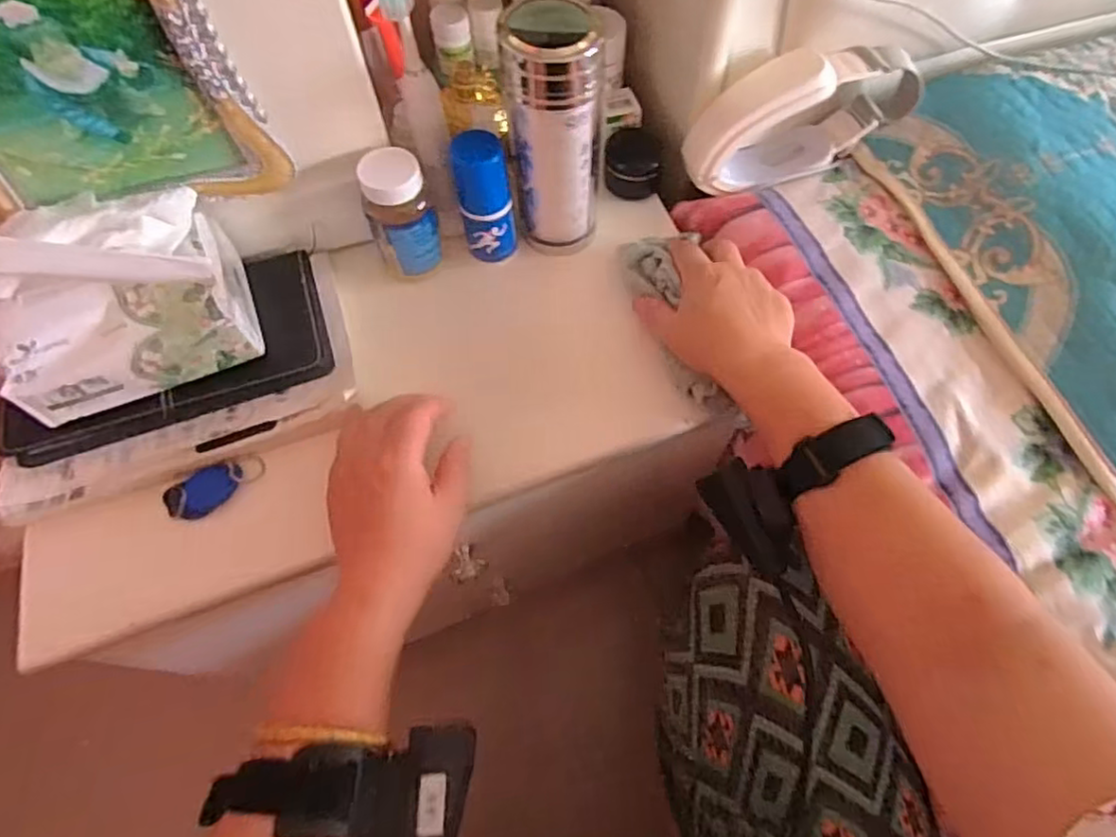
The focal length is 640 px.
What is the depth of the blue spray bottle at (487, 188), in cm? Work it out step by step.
Edges: (473, 129), (494, 263)
Real span ≈ 9.8 cm
Span in pixels = √((494 − 473)² + (263 − 129)²) = 136 px
Distance from the camera = focal length × real span ÷ span in pixels = 640 × 9.8 ÷ 136 = 46.1 cm
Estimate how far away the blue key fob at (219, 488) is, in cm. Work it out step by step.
Edges: (167, 515), (261, 457)
Real span ≈ 6.9 cm
Span in pixels = √((261 − 167)² + (515 − 457)²) = 110 px
Distance from the camera = focal length × real span ÷ span in pixels = 640 × 6.9 ÷ 110 = 40.1 cm
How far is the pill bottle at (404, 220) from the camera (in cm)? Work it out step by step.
Edges: (377, 147), (420, 276)
Real span ≈ 9.6 cm
Span in pixels = √((420 − 377)² + (276 − 147)²) = 136 px
Distance from the camera = focal length × real span ÷ span in pixels = 640 × 9.6 ÷ 136 = 45.2 cm
